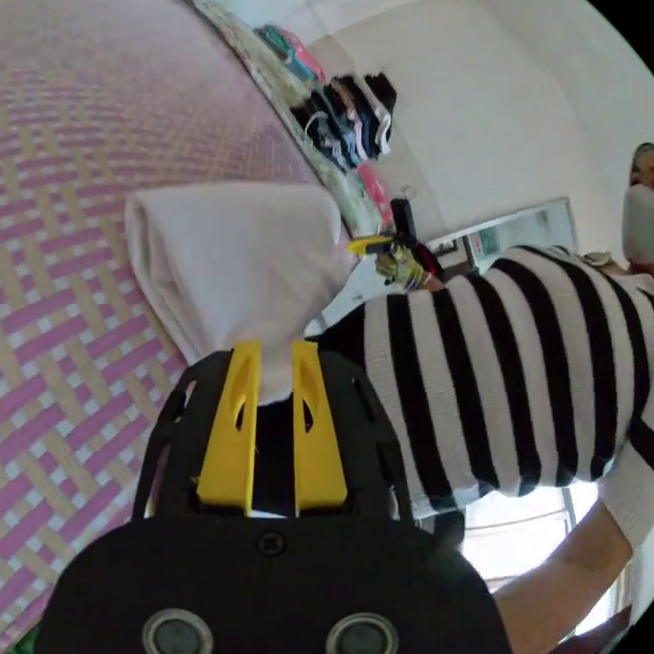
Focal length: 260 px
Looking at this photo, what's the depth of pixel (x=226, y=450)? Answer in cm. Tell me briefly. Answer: About 6.6 cm.
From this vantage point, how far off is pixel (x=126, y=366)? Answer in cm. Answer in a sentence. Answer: It's 15.6 cm away.
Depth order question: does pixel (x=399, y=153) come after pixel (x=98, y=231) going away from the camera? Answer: Yes.
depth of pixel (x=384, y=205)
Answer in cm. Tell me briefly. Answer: 166.0 cm, roughly.
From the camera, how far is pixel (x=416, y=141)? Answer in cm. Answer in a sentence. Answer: Its depth is about 153.2 cm.
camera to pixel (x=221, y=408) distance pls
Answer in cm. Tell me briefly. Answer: Approximately 7.8 cm.
